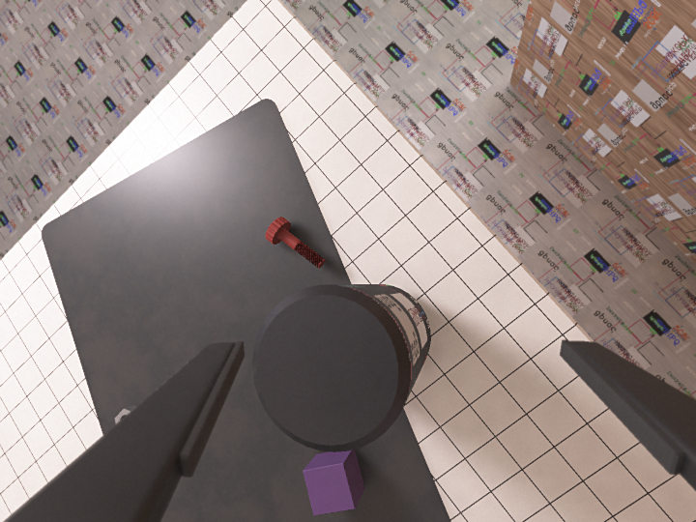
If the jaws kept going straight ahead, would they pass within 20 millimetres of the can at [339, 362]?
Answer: no
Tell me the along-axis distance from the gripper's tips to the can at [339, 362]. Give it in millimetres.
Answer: About 47 millimetres.
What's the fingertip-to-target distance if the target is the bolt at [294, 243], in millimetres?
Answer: It's 189 millimetres.
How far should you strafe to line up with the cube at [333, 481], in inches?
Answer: Close to 0.9 inches to the left.
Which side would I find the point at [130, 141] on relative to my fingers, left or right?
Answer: I'd say left.
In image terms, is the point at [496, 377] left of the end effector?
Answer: no
